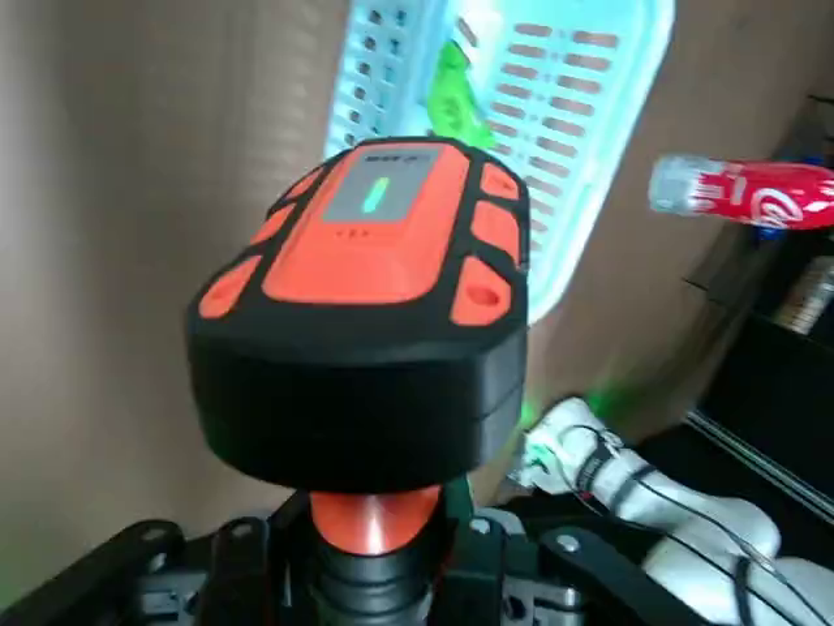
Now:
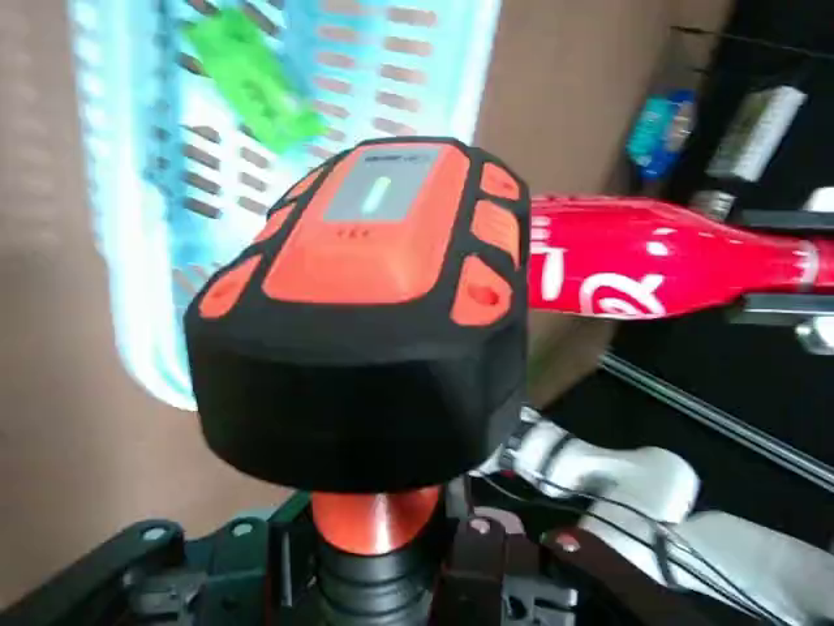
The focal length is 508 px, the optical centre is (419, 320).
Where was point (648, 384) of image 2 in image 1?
[731, 444]
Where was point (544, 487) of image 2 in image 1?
[618, 511]
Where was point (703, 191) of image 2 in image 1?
[822, 256]
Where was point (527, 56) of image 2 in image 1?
[663, 108]
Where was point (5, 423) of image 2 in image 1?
hidden
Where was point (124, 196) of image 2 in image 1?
hidden
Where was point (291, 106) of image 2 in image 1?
[475, 121]
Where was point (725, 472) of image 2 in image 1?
[813, 553]
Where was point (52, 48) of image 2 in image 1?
[325, 63]
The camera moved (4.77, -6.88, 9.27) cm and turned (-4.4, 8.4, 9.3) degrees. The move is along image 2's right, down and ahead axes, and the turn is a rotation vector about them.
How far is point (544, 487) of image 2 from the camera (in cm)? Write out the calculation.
Same point in image 1: (618, 511)
Lens distortion: small
With the camera's turn undone = (618, 511) rotated by (4.4, -8.4, -9.3) degrees = (556, 434)
Disparity in y = 434 - 487 = -53 px
Pixels from centre = 434 - 320 = 114 px
Depth = (focal length * move down - pixels from centre * move ahead) / disparity = (508 * (-6.88) - 114 * 9.27) / (-53) = (-3495.04 - 1056.78) / (-53) = -4551.82 / (-53) = 85.9 cm
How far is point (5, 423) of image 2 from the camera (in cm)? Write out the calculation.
Same point in image 1: hidden, so can't triangulate
Depth by eye ~ 39.8 cm
